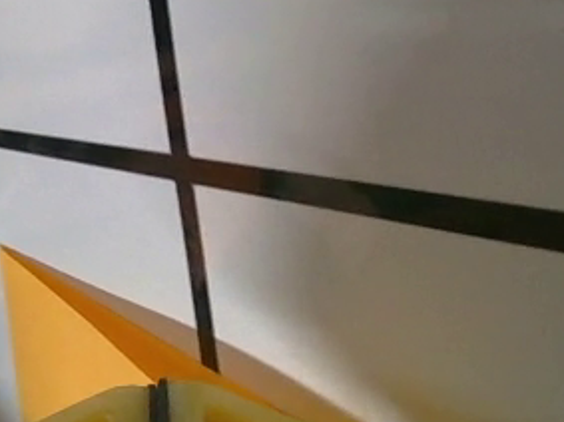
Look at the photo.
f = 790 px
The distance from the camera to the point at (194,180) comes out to 10.8 centimeters.
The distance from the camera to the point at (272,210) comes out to 10.0 centimeters.
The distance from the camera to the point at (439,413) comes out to 9.3 centimeters.
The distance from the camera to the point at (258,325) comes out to 10.9 centimeters.
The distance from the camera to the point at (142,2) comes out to 10.4 centimeters.
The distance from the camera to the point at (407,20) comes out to 7.9 centimeters.
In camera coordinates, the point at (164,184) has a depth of 11.3 centimeters.
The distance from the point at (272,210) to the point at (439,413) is 3.0 centimeters.
